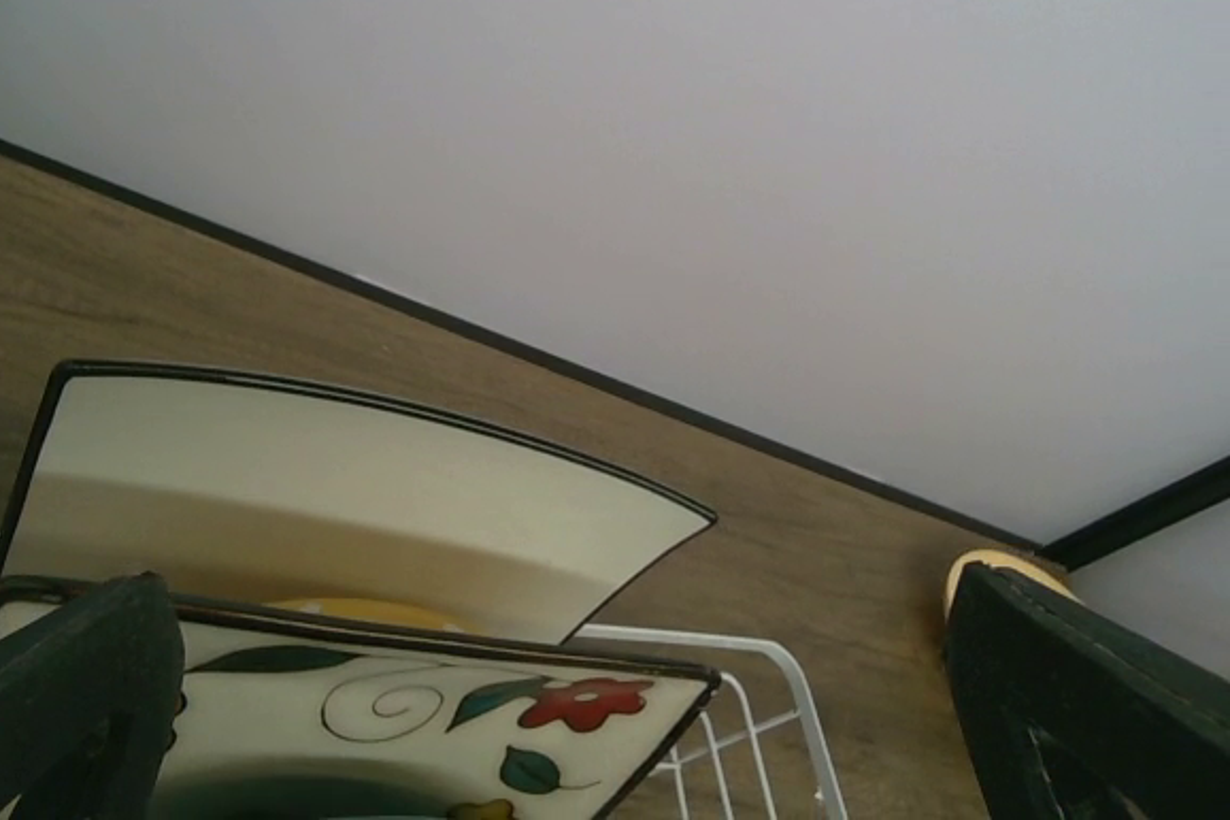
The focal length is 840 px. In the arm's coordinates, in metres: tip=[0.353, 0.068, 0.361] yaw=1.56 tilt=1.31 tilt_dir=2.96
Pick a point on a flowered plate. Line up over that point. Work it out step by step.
Flowered plate: at (456, 725)
Where the gripper would land: below the picture
Error right in the picture ≈ 0.066 m
Error up in the picture ≈ 0.057 m
Picture right, in the arm's axes = (cos(yaw), sin(yaw)) = (cos(1.56), sin(1.56)) = (0.011, 1.000)
Picture up, in the arm's axes = (-sin(yaw), cos(yaw)) = (-1.000, 0.011)
Move = error right × picture right + error up × picture up = 0.066 × (0.011, 1.000) + 0.057 × (-1.000, 0.011) = (-0.056, 0.067) m
Target = tip + move = (0.353, 0.068) + (-0.056, 0.067) = (0.297, 0.135) m
Length of the move = √((-0.056)² + 0.067²) = 0.087 m
Lined up to begin with (within 0.02 m)? 0.087 ≥ 0.02, so no
